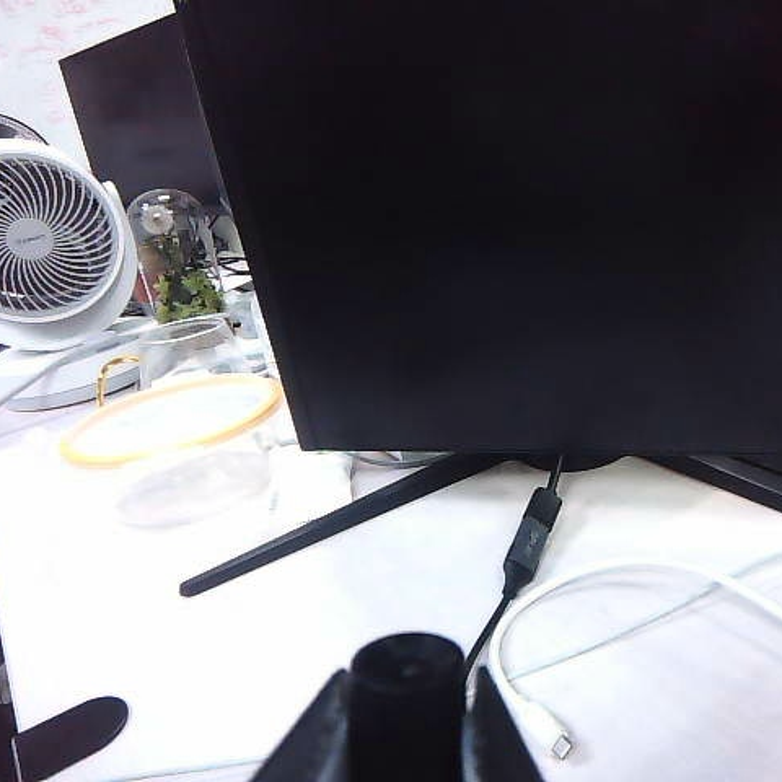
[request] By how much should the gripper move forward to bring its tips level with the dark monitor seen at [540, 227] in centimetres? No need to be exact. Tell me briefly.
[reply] Around 34cm forward.
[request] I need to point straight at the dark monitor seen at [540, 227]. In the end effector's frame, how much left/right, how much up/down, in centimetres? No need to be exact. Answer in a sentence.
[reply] Move 3cm to the right and 6cm down.
